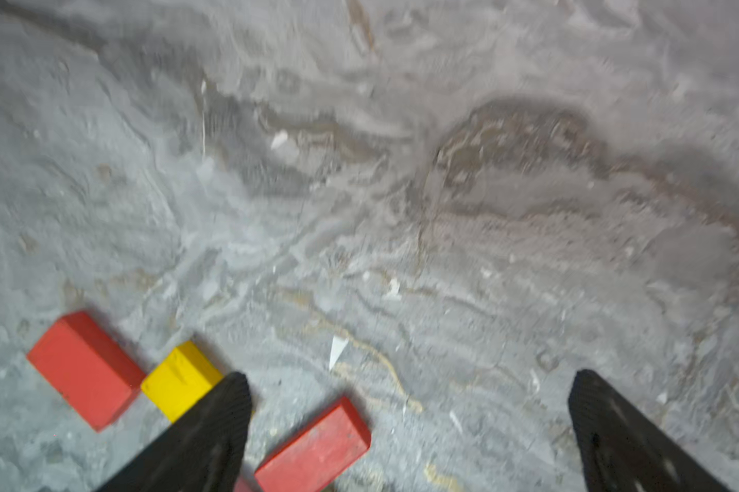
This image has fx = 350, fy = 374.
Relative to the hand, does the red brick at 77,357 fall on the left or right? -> left
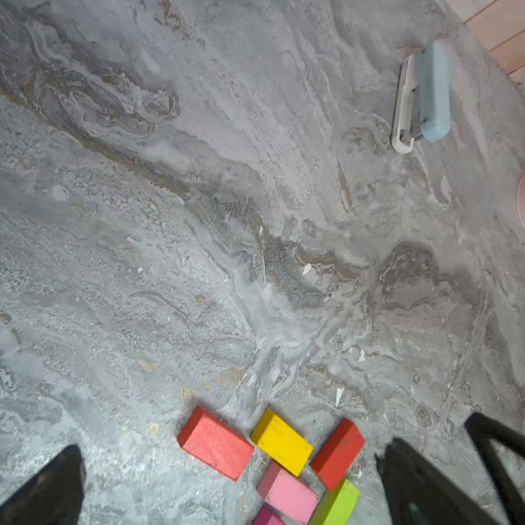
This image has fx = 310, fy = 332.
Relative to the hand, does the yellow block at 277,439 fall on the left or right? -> right
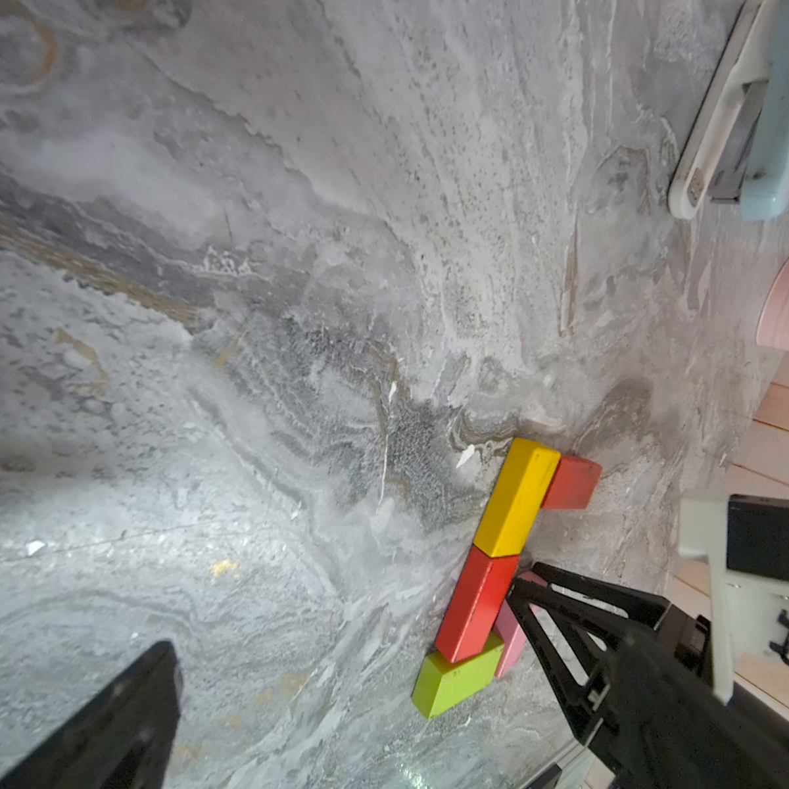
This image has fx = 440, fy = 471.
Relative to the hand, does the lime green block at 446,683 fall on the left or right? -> right
